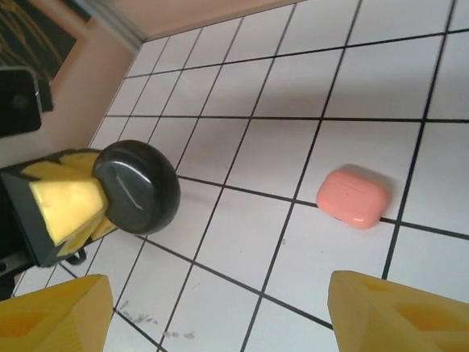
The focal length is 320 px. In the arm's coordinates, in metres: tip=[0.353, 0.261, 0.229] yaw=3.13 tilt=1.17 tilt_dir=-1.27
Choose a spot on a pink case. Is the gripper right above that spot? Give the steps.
Pink case: at (348, 197)
Where the gripper would land: (388, 348)
Error right in the image ≈ 0.008 m (measured parallel to the ground, though from here the point appears left of the landing spot)
Error up in the image ≈ 0.115 m
Image right, in the arm's axes = (cos(yaw), sin(yaw)) = (cos(3.13), sin(3.13)) = (-1.000, 0.012)
Image up, in the arm's axes = (-sin(yaw), cos(yaw)) = (-0.012, -1.000)
Move = error right * image right + error up * image up = 0.008 * (-1.000, 0.012) + 0.115 * (-0.012, -1.000) = (-0.009, -0.115) m
Goal = tip + move = (0.353, 0.261) + (-0.009, -0.115) = (0.344, 0.146) m
Distance to move = sqrt((-0.009)^2 + (-0.115)^2) = 0.115 m
Lined up (within 0.02 m)? 0.115 >= 0.02, so no
